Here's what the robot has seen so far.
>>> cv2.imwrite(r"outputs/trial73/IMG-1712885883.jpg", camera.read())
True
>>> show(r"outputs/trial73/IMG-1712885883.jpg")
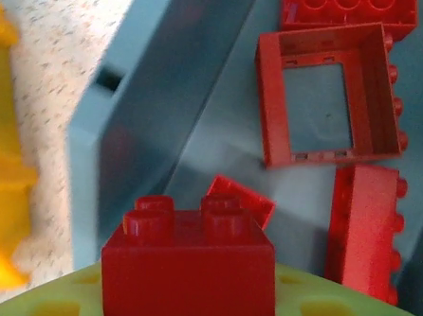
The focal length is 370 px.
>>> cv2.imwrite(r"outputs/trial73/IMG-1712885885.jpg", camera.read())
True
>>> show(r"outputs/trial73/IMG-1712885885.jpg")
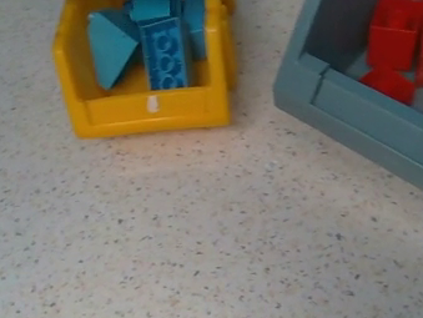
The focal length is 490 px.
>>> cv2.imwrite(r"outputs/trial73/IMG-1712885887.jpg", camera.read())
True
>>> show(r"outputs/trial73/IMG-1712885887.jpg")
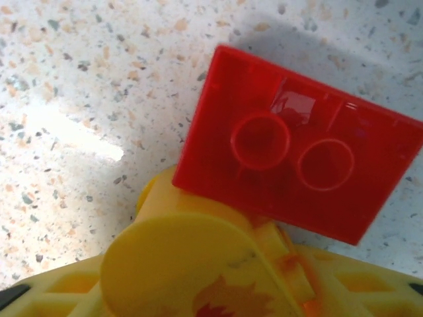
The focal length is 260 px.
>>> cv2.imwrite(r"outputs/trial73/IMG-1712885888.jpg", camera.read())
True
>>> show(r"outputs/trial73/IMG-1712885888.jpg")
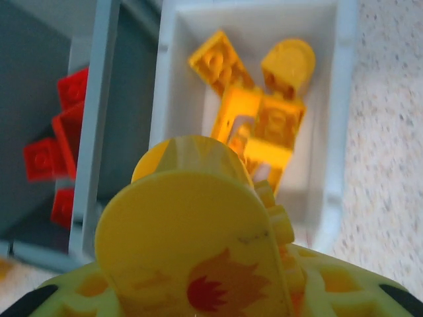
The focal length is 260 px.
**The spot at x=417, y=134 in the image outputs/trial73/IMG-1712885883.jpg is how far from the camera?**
7.9 in

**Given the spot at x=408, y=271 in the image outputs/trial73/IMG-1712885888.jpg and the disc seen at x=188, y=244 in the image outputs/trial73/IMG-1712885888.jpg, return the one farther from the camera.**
the spot at x=408, y=271 in the image outputs/trial73/IMG-1712885888.jpg

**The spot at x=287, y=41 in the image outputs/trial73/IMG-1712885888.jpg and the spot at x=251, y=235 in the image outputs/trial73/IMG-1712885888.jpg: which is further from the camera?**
the spot at x=287, y=41 in the image outputs/trial73/IMG-1712885888.jpg

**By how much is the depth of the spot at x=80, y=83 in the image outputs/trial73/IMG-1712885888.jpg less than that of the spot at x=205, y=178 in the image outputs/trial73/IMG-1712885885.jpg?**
4.3 in

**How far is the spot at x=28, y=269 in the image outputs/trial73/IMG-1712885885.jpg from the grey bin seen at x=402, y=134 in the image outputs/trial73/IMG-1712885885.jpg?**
10.7 in

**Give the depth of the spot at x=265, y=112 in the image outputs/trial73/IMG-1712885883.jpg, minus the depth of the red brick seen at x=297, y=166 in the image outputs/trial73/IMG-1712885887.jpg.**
4.7 in

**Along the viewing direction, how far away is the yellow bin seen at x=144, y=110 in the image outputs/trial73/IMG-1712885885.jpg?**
14.1 in

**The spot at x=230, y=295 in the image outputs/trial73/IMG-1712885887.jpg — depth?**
2.3 in

